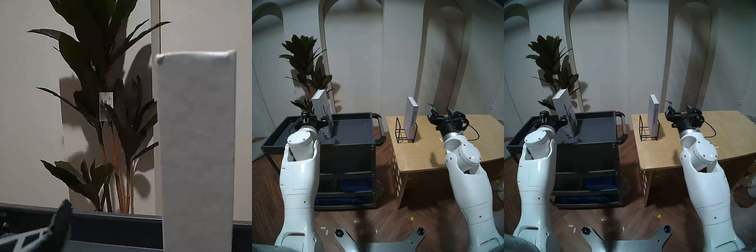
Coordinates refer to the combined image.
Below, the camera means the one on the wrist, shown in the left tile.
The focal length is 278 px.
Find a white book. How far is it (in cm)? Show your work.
Location: (199, 224)
Opposite edges: (162, 229), (232, 229)
Span in the image = 232 − 162 = 70 px
Physical span ≈ 3.9 cm
Depth = focal length × physical span / span in the image = 278 × 3.9 / 70 = 15.5 cm
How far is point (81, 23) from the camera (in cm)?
99.7
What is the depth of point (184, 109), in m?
0.14
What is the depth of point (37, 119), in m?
1.66
